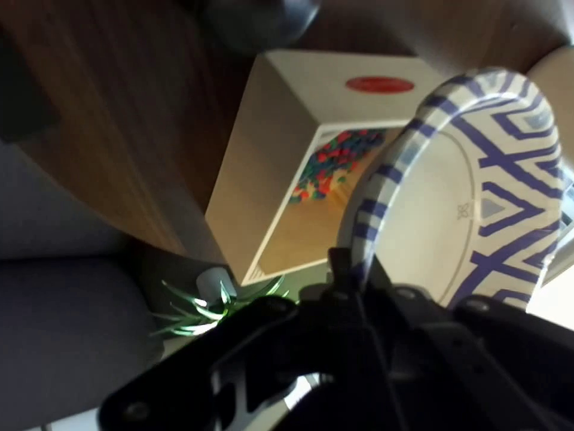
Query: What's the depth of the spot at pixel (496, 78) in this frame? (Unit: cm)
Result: 16.0
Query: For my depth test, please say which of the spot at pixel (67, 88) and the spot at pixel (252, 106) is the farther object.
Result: spot at pixel (252, 106)
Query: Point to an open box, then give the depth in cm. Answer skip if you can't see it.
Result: (264, 162), 23.7cm
